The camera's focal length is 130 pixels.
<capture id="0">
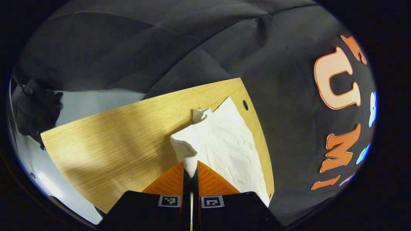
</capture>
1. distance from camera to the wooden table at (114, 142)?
12.2 centimeters
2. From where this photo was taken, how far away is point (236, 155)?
33.5 centimeters
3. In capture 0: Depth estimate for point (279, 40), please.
38.7 centimeters
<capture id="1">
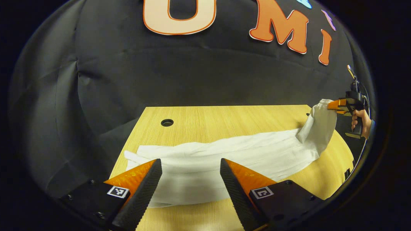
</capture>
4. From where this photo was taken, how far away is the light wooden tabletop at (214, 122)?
52.0 centimeters
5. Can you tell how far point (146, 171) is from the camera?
10.4 centimeters
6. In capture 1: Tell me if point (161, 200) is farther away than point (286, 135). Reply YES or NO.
NO
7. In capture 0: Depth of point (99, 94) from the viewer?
61.1 centimeters
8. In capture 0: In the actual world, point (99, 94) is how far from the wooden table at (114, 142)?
81.5 centimeters
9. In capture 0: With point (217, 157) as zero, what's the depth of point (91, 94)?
29.2 centimeters
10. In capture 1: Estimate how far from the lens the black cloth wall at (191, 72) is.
47.8 centimeters
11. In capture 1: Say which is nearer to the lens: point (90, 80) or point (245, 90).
point (90, 80)
